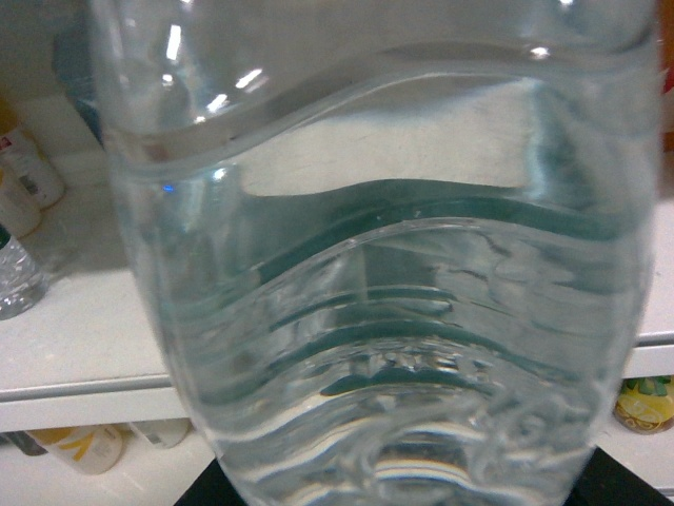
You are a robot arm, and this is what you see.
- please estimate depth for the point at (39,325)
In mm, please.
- 382 millimeters
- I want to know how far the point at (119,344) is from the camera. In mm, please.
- 345 millimeters
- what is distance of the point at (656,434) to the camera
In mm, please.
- 493 millimeters
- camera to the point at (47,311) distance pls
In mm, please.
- 396 millimeters
